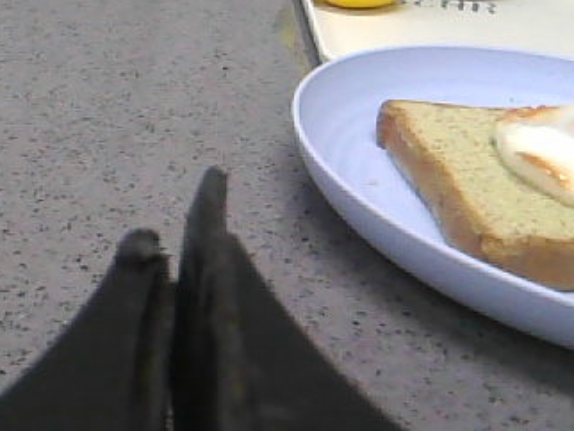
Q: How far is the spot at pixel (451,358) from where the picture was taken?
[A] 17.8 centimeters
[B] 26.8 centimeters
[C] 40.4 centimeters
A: [B] 26.8 centimeters
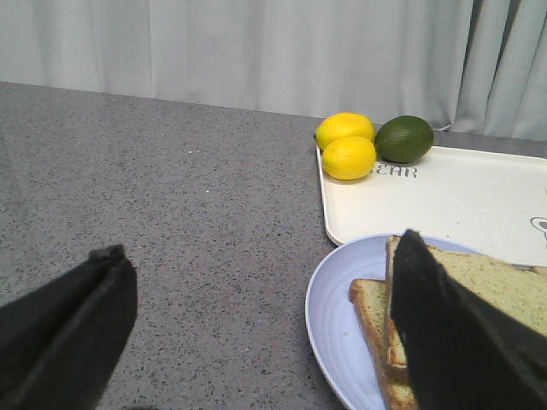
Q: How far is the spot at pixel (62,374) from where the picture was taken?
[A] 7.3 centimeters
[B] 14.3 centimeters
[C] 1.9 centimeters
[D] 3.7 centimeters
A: [A] 7.3 centimeters
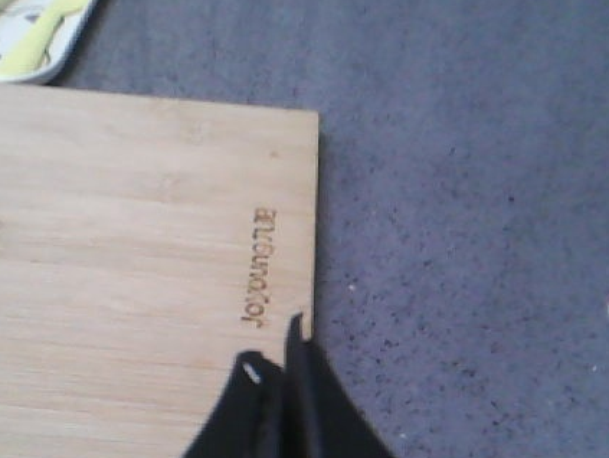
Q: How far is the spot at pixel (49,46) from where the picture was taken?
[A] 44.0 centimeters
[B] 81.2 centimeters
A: [A] 44.0 centimeters
